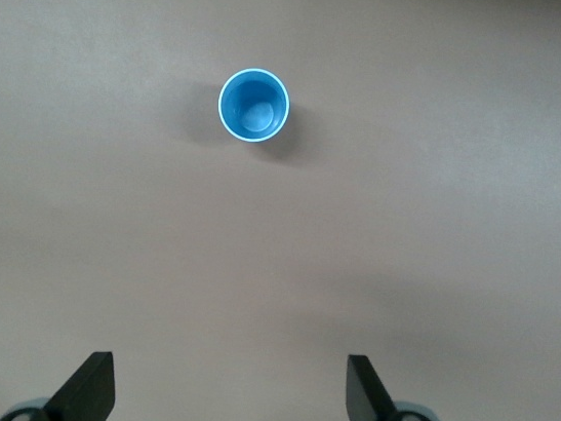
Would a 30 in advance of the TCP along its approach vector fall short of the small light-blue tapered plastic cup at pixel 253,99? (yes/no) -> no
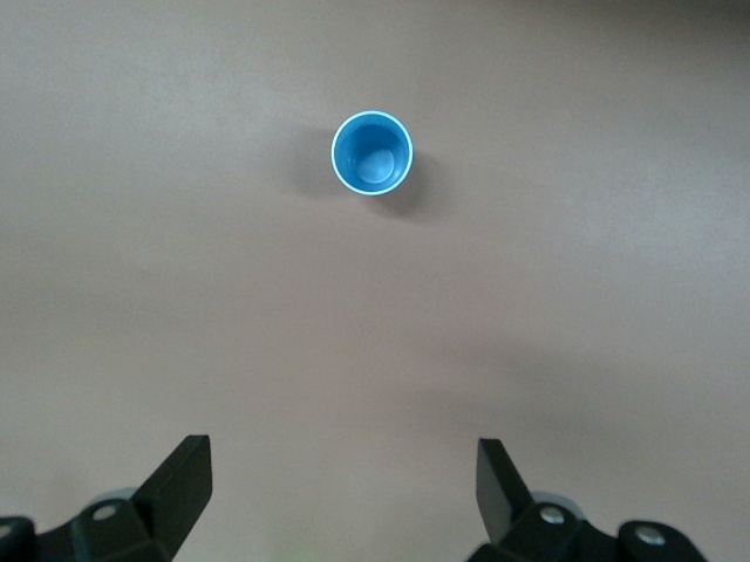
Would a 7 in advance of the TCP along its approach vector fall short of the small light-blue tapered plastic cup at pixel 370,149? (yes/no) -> yes
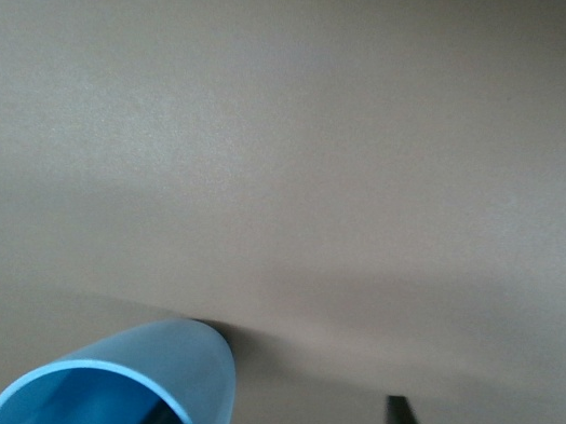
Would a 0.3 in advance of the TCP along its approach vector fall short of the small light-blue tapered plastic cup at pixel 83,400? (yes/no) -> yes
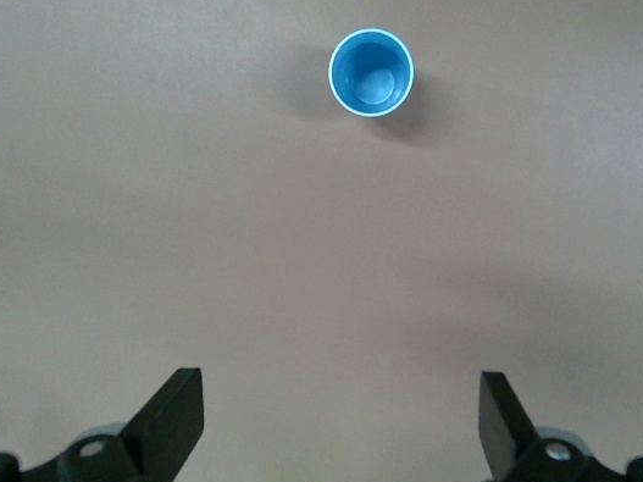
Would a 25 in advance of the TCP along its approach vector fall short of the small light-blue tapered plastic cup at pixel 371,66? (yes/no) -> no
